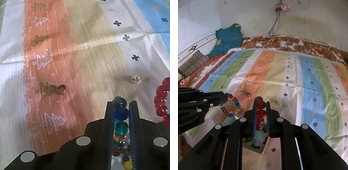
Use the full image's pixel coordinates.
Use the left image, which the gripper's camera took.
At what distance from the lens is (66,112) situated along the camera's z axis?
308 millimetres

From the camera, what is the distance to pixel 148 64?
35.4 centimetres

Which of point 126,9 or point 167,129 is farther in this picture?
point 126,9

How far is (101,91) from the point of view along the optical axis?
328 millimetres

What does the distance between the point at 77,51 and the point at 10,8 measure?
0.263 meters

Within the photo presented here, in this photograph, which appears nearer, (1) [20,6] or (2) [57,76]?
(2) [57,76]

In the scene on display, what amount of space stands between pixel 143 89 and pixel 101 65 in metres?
0.097

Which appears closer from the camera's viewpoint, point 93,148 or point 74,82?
point 93,148

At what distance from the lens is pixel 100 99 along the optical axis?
1.052 ft

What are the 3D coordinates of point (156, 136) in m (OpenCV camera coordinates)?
(0.035, 0.027, 0.085)

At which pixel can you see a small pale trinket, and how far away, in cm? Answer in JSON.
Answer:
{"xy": [135, 78], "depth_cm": 33.7}

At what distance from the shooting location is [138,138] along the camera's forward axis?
0.082m

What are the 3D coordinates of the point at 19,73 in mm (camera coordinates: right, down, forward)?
(-136, -21, 350)

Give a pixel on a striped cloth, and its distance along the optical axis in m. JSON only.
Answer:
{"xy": [89, 35], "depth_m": 0.401}

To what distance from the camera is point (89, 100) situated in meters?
0.320

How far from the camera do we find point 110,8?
1.489 ft

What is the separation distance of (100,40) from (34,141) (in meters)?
0.252

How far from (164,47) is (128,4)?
184 millimetres

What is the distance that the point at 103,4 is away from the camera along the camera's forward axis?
18.23 inches
